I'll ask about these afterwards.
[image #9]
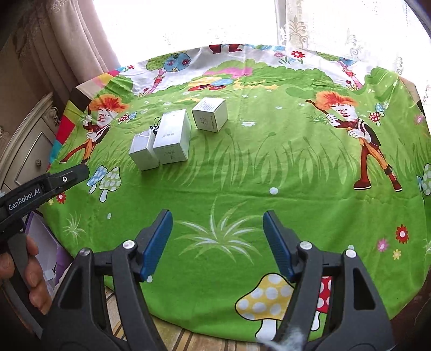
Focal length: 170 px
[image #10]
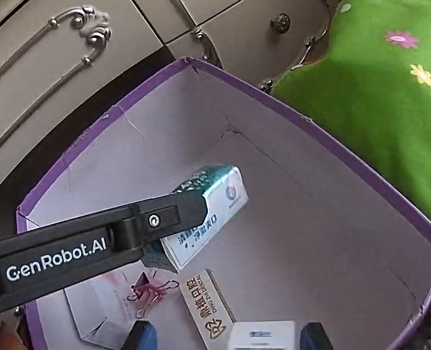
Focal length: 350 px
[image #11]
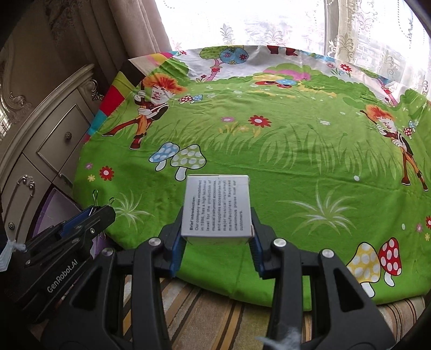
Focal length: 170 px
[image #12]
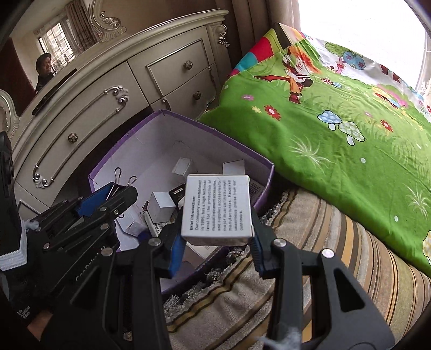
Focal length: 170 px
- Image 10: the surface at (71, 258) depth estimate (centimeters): 9.5
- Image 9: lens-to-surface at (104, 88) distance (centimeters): 38.4
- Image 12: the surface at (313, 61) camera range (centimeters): 38.5
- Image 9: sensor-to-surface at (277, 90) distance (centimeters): 31.6
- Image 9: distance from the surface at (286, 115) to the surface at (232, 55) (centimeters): 31.6
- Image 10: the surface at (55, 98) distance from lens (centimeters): 38.9
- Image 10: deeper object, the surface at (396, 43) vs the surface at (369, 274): surface at (369, 274)
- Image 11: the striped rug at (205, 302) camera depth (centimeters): 12.1
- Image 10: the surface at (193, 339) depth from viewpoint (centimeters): 27.9
